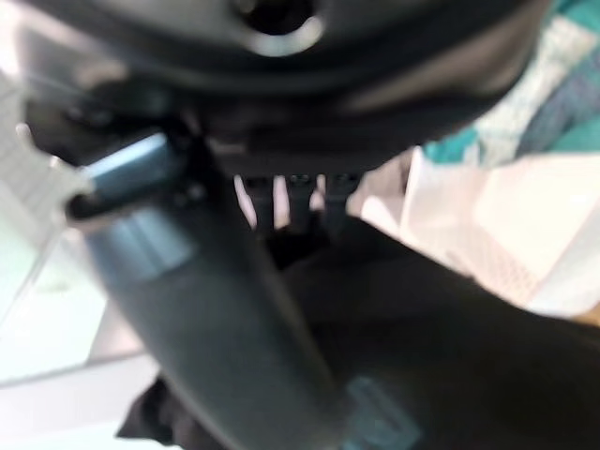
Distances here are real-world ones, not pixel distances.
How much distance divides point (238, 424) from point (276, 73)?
0.276ft

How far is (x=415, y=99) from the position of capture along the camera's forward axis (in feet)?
0.19

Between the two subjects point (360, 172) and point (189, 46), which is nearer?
point (189, 46)

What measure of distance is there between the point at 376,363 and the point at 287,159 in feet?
0.26

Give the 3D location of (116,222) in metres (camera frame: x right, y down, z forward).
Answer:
(-0.036, -0.002, 0.056)

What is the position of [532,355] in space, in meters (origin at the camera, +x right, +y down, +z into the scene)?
(0.091, 0.047, 0.110)

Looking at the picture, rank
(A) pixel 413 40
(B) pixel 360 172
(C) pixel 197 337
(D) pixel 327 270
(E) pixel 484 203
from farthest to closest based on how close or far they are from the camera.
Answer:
(E) pixel 484 203
(D) pixel 327 270
(B) pixel 360 172
(C) pixel 197 337
(A) pixel 413 40

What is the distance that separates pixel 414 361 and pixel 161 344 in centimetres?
9.0

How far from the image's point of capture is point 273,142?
67 millimetres

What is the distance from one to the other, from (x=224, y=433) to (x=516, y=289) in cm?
50.3

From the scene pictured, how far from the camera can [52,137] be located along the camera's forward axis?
0.06 meters

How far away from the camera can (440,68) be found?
50 mm

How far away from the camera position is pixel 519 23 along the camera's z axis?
45mm

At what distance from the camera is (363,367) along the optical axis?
0.337 feet

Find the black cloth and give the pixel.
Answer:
(441, 348)

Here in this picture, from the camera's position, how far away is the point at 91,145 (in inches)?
2.19

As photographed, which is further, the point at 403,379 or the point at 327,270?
the point at 327,270

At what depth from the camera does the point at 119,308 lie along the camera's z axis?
0.217ft
